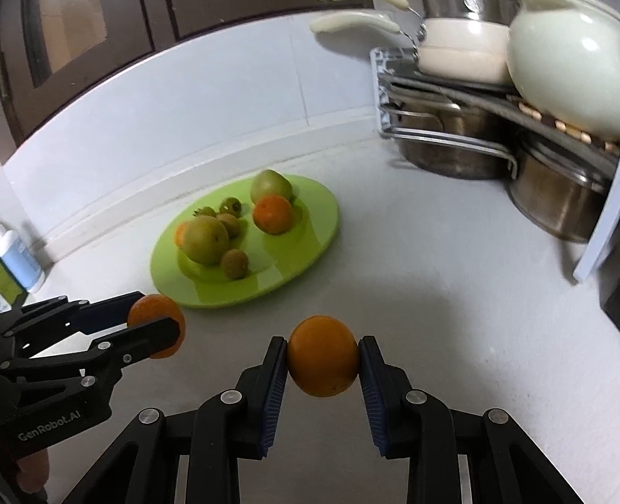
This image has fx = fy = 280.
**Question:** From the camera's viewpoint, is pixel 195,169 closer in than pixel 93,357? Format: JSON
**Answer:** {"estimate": false}

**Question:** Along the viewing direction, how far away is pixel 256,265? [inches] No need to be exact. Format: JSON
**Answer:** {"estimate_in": 10}

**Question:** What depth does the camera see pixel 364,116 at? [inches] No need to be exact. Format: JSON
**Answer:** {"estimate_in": 18}

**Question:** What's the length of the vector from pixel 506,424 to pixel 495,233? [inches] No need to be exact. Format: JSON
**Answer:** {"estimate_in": 10}

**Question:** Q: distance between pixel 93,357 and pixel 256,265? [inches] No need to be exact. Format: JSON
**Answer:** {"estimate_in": 7}

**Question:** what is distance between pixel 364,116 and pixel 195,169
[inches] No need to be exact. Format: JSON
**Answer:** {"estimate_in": 12}

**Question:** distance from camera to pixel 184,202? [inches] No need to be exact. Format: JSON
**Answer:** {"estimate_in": 17}

